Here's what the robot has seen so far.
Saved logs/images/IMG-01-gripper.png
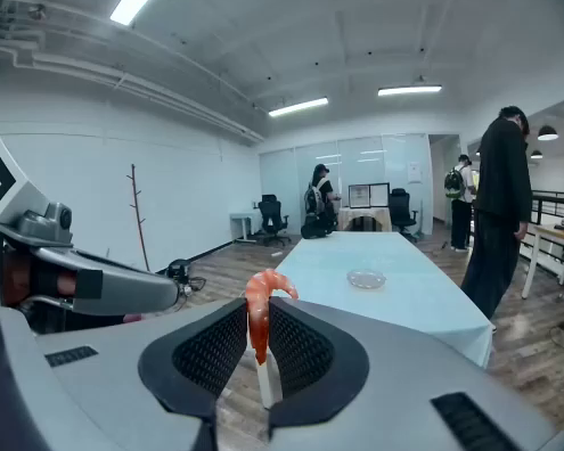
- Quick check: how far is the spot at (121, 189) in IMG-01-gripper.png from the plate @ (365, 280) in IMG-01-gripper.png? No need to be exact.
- 2.8 m
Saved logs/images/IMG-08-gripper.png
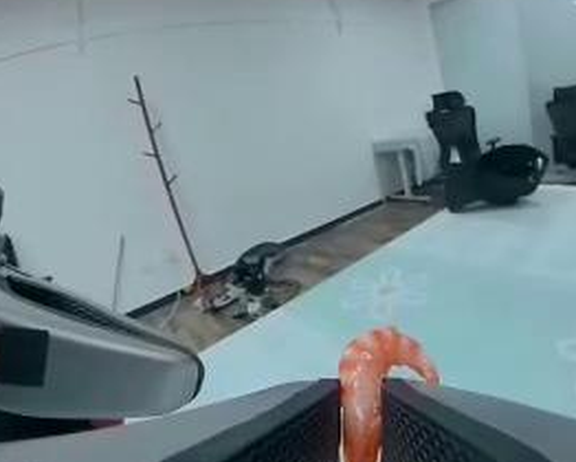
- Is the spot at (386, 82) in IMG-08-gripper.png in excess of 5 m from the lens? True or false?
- false
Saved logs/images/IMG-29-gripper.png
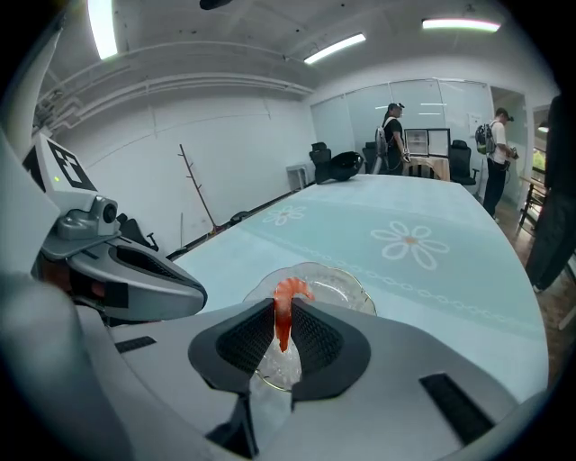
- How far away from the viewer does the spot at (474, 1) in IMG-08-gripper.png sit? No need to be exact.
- 2.9 m
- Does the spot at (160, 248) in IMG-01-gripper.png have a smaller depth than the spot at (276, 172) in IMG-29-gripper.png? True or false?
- true
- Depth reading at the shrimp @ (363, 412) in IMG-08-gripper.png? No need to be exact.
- 0.1 m
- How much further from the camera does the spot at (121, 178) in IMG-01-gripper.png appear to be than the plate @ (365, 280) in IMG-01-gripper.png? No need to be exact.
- 1.0 m
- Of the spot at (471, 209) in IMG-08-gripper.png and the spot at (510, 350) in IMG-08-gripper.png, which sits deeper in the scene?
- the spot at (471, 209) in IMG-08-gripper.png
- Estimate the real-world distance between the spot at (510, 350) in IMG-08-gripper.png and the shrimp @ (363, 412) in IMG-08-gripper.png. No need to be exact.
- 0.3 m
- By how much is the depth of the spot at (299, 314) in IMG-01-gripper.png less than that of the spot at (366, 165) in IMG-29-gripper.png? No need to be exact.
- 2.5 m
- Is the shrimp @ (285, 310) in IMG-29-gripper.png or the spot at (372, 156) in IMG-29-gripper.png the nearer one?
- the shrimp @ (285, 310) in IMG-29-gripper.png
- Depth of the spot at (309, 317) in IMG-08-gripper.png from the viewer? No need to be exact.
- 0.5 m
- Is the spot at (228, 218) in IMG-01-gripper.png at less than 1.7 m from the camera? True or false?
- false
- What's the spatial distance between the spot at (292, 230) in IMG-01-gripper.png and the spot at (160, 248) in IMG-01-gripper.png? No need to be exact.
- 3.2 m
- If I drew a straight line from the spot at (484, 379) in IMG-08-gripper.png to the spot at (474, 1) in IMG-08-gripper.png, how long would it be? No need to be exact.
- 4.2 m
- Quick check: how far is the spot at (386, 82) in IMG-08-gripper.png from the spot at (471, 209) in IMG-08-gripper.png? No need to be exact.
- 3.2 m
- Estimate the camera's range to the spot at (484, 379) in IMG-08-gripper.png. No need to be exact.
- 0.3 m
